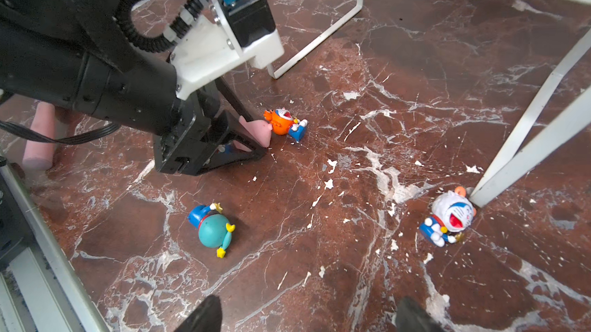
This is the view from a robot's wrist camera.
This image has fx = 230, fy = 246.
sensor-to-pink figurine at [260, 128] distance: 263mm
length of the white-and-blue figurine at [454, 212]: 50mm
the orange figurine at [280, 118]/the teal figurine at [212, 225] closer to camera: the teal figurine
